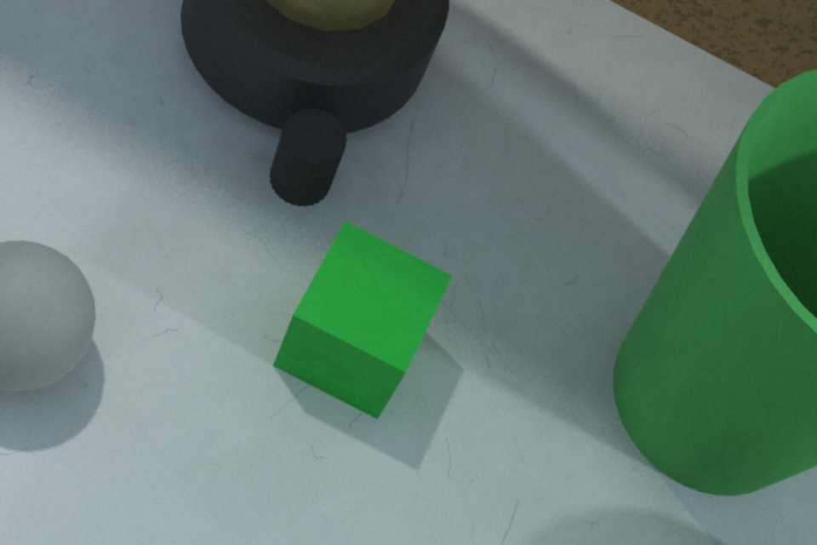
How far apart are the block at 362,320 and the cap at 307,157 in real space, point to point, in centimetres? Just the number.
5.9
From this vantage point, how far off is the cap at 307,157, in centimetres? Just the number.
40.0
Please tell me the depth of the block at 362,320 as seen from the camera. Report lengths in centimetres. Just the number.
36.9
